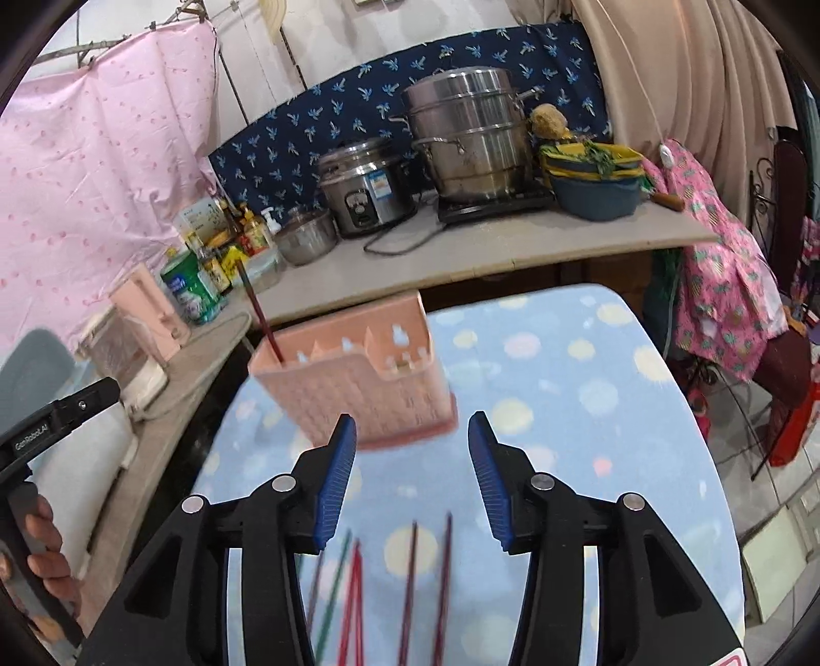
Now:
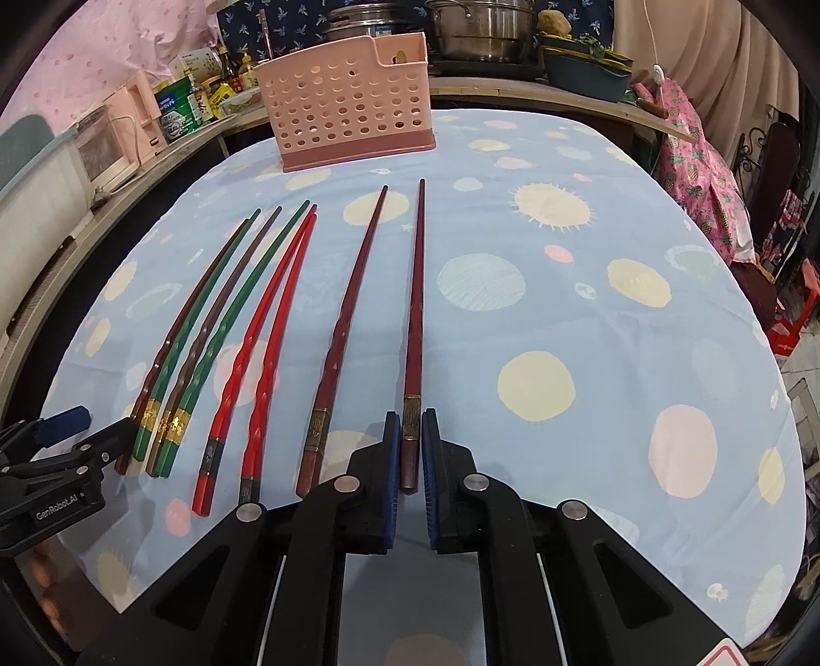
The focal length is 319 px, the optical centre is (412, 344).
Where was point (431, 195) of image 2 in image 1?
[455, 539]
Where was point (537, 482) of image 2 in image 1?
out of view
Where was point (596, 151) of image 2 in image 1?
[623, 377]
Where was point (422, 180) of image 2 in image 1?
[446, 511]
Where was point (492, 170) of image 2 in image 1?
hidden
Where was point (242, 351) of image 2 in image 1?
out of view
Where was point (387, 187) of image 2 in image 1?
[416, 524]
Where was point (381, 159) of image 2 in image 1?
[405, 458]
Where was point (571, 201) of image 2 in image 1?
hidden
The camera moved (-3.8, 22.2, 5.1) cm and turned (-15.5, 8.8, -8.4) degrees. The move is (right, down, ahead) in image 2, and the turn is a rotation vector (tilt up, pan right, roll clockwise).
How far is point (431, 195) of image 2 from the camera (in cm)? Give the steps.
Same point in image 1: (455, 539)
Lens distortion: too large to triangulate
Depth by eye: about 23.3 cm
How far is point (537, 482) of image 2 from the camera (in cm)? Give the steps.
Same point in image 1: out of view, so can't triangulate
Depth by eye: about 10.7 cm
